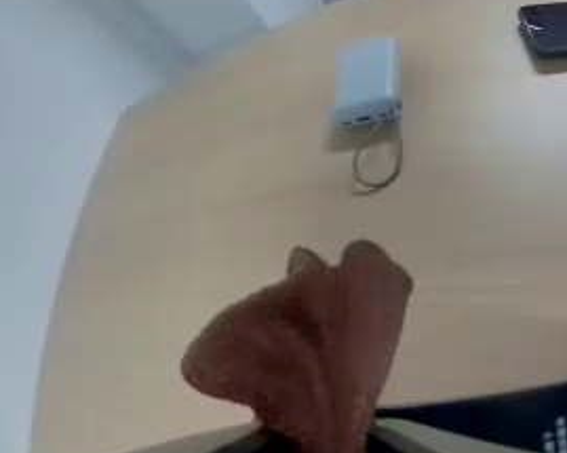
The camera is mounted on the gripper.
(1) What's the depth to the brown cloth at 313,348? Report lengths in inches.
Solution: 3.8
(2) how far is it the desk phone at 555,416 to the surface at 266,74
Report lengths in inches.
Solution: 17.6
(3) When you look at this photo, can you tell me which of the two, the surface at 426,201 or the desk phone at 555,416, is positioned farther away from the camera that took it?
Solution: surface at 426,201
